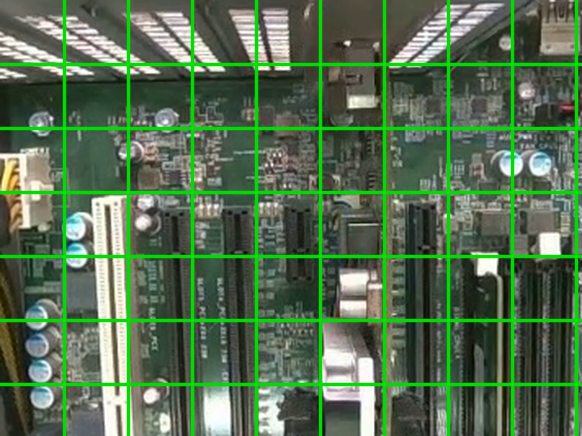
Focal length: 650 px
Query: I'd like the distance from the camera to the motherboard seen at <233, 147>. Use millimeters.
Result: 218
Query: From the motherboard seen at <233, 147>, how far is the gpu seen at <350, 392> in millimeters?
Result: 106
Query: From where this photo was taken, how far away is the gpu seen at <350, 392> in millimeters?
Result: 138
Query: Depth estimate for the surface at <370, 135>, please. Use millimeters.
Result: 217
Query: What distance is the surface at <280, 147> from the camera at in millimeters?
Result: 218
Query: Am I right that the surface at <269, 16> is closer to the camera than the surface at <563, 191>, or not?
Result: Yes
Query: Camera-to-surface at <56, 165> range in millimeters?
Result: 219
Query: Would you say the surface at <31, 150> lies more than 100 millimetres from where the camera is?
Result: Yes
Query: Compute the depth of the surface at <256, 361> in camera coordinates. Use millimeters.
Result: 223
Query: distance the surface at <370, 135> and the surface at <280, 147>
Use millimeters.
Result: 31
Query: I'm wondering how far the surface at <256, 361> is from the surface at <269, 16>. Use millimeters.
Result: 130
